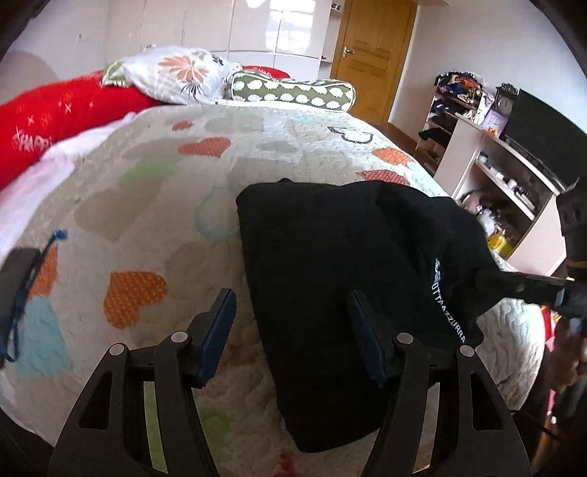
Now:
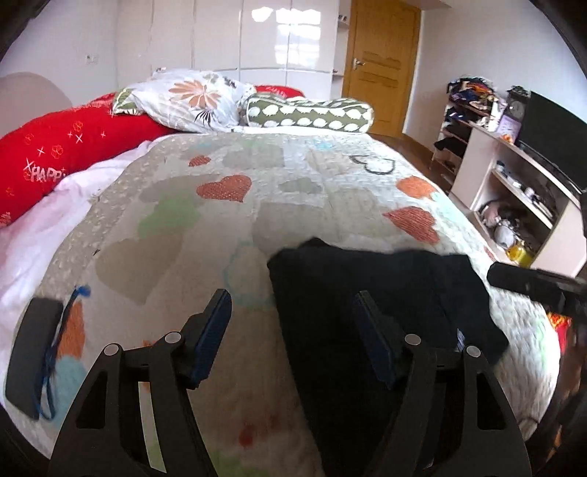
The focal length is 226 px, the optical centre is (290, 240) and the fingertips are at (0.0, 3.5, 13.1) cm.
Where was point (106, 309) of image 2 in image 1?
[81, 250]
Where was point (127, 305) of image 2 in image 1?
[101, 244]
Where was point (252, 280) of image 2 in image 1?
[222, 218]
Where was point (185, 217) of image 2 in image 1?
[164, 170]
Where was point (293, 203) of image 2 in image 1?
[268, 159]
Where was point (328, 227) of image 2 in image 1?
[301, 178]
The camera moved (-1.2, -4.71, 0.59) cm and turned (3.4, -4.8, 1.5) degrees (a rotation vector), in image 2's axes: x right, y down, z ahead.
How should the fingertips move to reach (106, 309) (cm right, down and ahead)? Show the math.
In image 1: (81, 250)
Lens distortion: too large to triangulate
Depth ≈ 16.8 cm
Right of the camera ≈ -19.1 cm
Down from the camera ≈ 7.2 cm
From the fingertips = (right, down, depth) - fingertips = (-19.1, 7.2, 16.8) - (0.0, 3.5, 13.1) = (-19.1, 3.7, 3.7) cm
Would the fingertips close on that exact spot? no
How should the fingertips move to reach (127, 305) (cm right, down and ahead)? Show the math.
In image 1: (101, 244)
Lens distortion: too large to triangulate
Depth ≈ 17.8 cm
Right of the camera ≈ -16.6 cm
Down from the camera ≈ 6.6 cm
From the fingertips = (right, down, depth) - fingertips = (-16.6, 6.6, 17.8) - (0.0, 3.5, 13.1) = (-16.6, 3.1, 4.7) cm
Would the fingertips close on that exact spot? no
